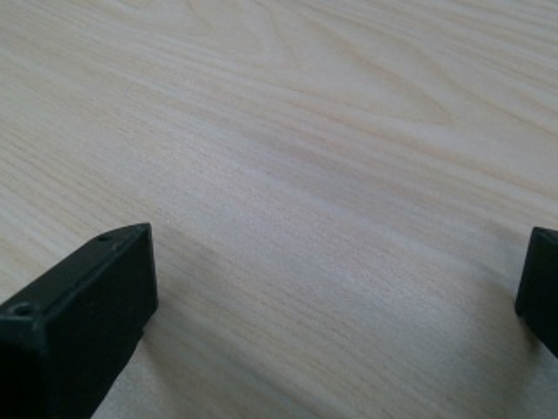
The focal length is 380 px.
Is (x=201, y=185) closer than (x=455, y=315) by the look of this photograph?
No

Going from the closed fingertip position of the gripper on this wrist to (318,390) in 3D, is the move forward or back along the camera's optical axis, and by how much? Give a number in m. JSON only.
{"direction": "back", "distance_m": 0.023}

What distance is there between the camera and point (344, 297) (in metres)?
0.098

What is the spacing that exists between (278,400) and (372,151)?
7.6cm

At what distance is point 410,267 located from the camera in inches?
3.96

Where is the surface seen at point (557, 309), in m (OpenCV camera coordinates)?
(0.054, 0.019, 0.070)

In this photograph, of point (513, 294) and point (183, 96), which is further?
point (183, 96)

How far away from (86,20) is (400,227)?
142 mm

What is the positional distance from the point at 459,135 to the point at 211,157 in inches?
3.13

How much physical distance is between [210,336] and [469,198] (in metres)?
0.083

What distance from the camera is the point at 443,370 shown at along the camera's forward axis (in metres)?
0.089

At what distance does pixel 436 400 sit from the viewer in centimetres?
8.6

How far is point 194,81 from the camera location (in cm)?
13.4

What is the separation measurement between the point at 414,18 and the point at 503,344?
121 millimetres

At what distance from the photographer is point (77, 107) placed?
131 millimetres

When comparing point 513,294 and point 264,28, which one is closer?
point 513,294

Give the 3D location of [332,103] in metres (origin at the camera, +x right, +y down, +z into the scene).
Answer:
(0.018, -0.036, 0.127)

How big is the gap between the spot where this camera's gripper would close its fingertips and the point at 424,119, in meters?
0.051

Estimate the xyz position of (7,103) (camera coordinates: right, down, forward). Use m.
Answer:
(-0.092, -0.036, 0.133)

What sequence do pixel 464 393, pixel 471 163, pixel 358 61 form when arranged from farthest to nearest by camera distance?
1. pixel 358 61
2. pixel 471 163
3. pixel 464 393

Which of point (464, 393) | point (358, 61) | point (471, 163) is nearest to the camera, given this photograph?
point (464, 393)

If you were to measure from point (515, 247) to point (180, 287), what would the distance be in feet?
0.302

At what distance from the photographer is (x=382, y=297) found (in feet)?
0.320

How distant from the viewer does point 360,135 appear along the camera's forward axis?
0.396 ft

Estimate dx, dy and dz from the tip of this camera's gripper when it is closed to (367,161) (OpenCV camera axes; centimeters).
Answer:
(1.3, -2.1, 0.4)

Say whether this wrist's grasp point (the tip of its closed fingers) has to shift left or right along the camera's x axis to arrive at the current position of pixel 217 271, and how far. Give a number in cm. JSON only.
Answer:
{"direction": "left", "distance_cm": 3.1}

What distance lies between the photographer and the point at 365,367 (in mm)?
90
